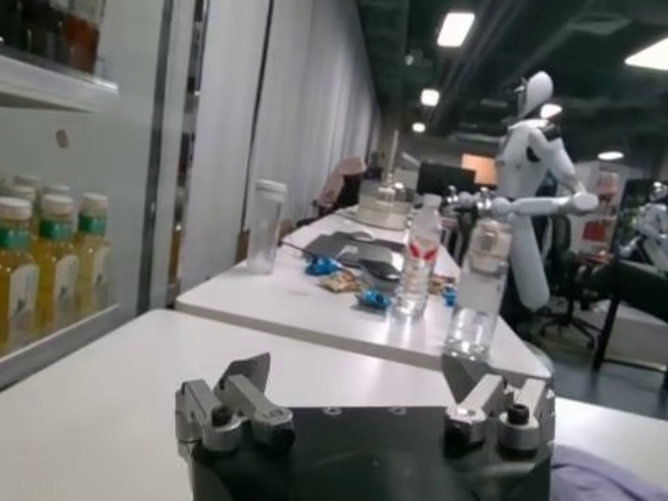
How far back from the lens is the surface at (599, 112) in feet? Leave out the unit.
21.8
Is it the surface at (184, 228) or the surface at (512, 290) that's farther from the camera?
surface at (512, 290)
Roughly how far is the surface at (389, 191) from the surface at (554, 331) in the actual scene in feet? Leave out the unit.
7.8
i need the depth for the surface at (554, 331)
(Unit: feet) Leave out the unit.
12.3
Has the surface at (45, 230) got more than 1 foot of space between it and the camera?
Yep.
